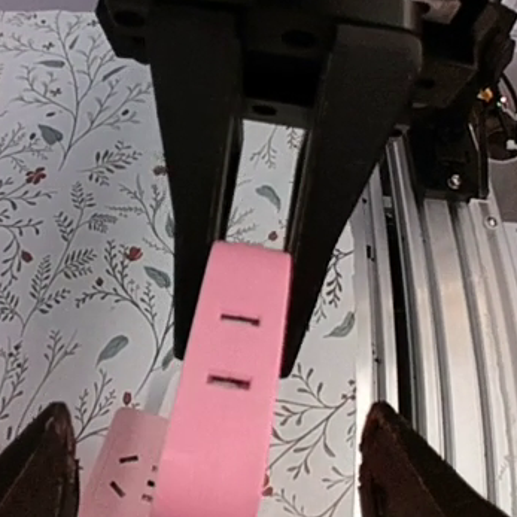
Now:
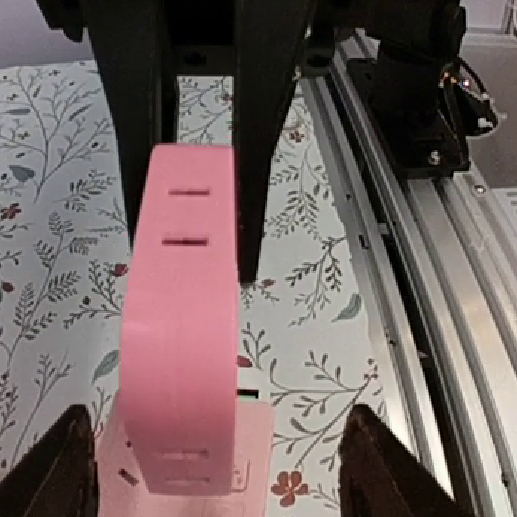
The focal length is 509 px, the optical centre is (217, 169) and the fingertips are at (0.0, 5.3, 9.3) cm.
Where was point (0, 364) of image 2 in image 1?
[14, 334]
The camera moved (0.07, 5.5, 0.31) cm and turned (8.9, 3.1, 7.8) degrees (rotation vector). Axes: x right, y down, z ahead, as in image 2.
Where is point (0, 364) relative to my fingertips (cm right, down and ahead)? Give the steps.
Same point in image 1: (14, 334)
Lens distortion: noticeable, but triangulation still works here
Without the rotation = (14, 334) rotated by (-8.9, -3.1, -7.8) degrees = (-2, 463)
Shift in y = 463 - 364 = 99 px
Pixels from centre = 463 - 169 = 294 px
Depth = (focal length * move down - pixels from centre * move ahead) / shift = (509 * 5.5 - 294 * 0.31) / 99 = (2799.5 - 91.14) / 99 = 2708.36 / 99 = 27.4 cm
Right of the camera ≈ -13.1 cm
Down from the camera ≈ 11.8 cm
Offset = (right, down, depth) - fingertips = (-13.1, 11.8, 27.4) - (0.0, 5.3, 9.3) = (-13.1, 6.5, 18.1) cm
Between the fingers? no
